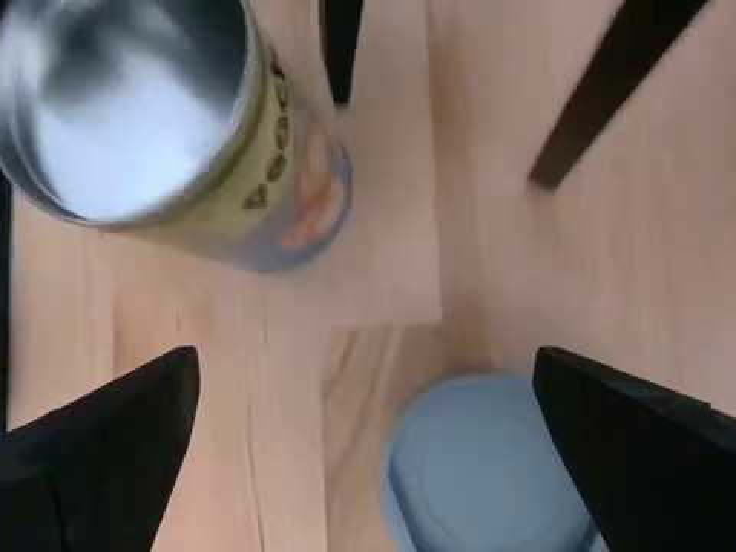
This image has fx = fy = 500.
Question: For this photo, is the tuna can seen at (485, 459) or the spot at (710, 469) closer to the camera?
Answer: spot at (710, 469)

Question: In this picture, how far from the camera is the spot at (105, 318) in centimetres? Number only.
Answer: 20.1

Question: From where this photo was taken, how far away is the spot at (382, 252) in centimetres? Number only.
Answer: 18.4

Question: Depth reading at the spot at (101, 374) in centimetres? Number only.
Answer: 19.9

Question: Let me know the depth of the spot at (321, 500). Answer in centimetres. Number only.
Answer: 17.9

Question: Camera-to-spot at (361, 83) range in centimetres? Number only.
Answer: 19.1

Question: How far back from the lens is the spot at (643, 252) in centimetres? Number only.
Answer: 17.0

